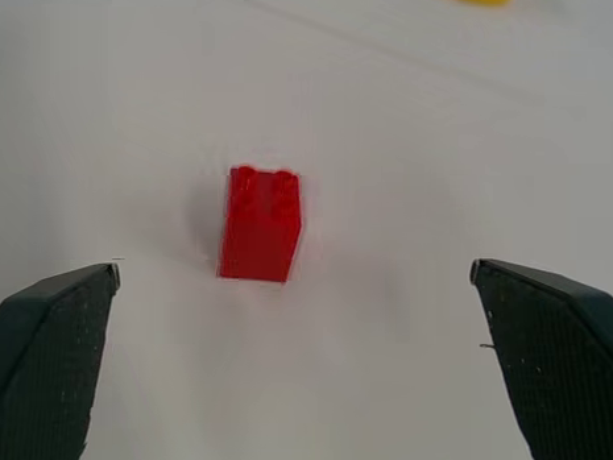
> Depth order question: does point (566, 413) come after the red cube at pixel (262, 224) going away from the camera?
No
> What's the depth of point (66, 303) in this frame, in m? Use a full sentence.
Point (66, 303) sits 0.076 metres from the camera.
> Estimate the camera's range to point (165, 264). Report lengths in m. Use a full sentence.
Point (165, 264) is at a depth of 0.214 metres.
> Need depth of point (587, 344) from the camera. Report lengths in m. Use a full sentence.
In this image, the depth of point (587, 344) is roughly 0.072 metres.
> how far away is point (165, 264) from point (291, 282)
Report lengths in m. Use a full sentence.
The distance from point (291, 282) to point (165, 264) is 0.054 metres.
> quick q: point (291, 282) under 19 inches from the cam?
Yes
